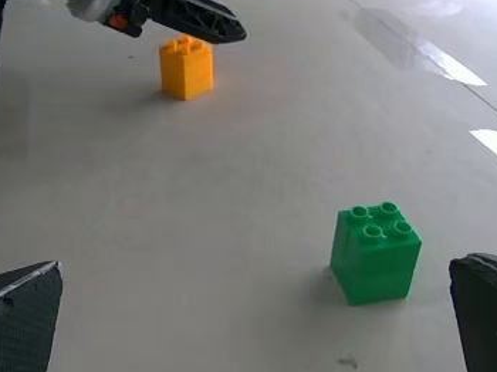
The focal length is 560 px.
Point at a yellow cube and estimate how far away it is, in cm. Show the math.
Location: (185, 57)
Endpoints: (161, 68), (212, 68)
Apparent size = 212 − 161 = 51 px
Actual size ≈ 4.0 cm
Depth = focal length × actual size ÷ apparent size = 560 × 4.0 ÷ 51 = 43.9 cm
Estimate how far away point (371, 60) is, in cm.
49.5
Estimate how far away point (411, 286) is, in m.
0.279
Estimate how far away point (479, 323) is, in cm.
8.9
